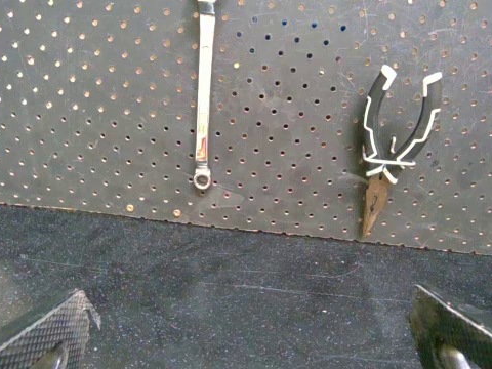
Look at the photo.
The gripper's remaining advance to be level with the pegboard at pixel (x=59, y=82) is 9.7in.
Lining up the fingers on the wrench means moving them 1.7in to the left and 2.6in up.
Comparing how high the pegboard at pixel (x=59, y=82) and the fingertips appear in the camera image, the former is higher.
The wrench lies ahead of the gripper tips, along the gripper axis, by 9.7in.
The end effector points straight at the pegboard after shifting 7.5in to the left and 0.8in up.
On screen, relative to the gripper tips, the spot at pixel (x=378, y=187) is higher.
